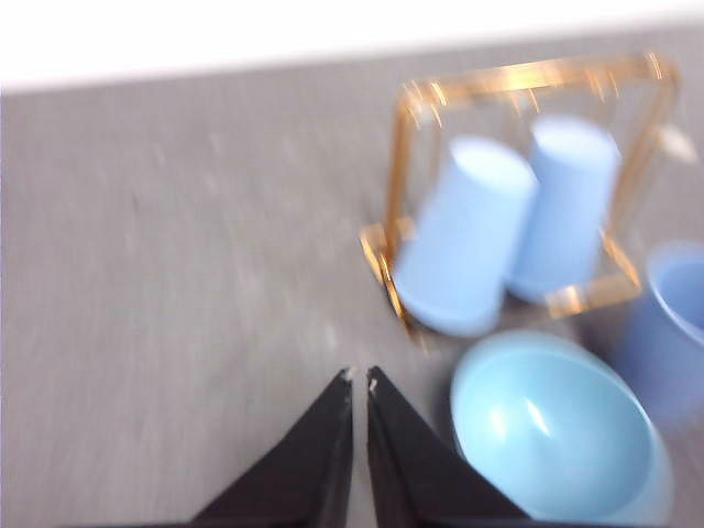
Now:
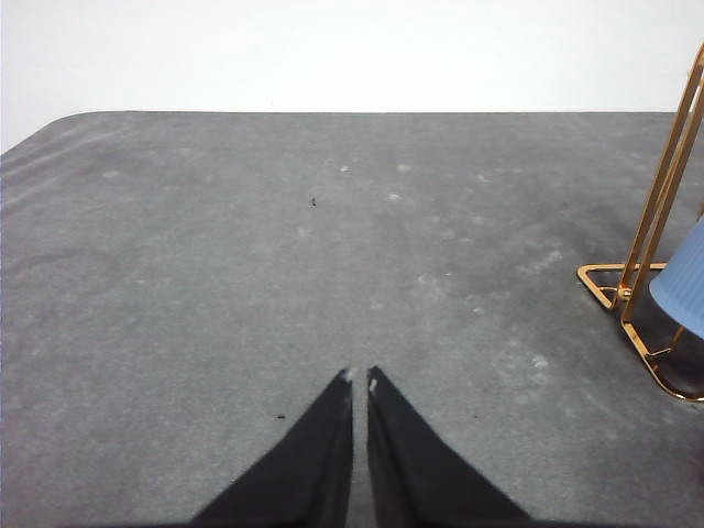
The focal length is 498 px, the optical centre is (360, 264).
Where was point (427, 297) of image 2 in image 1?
[247, 291]
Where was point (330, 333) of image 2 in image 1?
[170, 345]
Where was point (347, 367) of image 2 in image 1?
[187, 373]
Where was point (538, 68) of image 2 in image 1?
[330, 10]
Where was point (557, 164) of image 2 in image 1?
[352, 120]
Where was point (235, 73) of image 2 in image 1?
[18, 49]
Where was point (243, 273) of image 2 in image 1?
[82, 300]
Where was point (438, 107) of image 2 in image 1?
[243, 56]
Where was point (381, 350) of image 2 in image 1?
[213, 356]
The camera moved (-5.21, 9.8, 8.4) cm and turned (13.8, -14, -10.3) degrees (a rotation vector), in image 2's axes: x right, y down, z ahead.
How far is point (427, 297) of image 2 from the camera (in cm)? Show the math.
In image 1: (247, 291)
Lens distortion: small
With the camera's turn undone = (247, 291) rotated by (-13.8, 14, 10.3) degrees = (355, 403)
Shift in y = 403 − 297 = 106 px
Pixels from centre = 403 − 264 = 139 px
Depth = (focal length × move down − pixels from centre × move ahead) ÷ shift = (498 × 9.8 − 139 × 8.4) ÷ 106 = (4880.4 − 1167.6) ÷ 106 = 3712.8 ÷ 106 = 35.0 cm
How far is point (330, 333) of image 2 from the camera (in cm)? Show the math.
In image 1: (170, 345)
Lens distortion: small
With the camera's turn undone = (170, 345) rotated by (-13.8, 14, 10.3) degrees = (271, 440)
Shift in y = 440 − 333 = 107 px
Pixels from centre = 440 − 264 = 176 px
Depth = (focal length × move down − pixels from centre × move ahead) ÷ shift = (498 × 9.8 − 176 × 8.4) ÷ 107 = (4880.4 − 1478.4) ÷ 107 = 3402 ÷ 107 = 31.8 cm
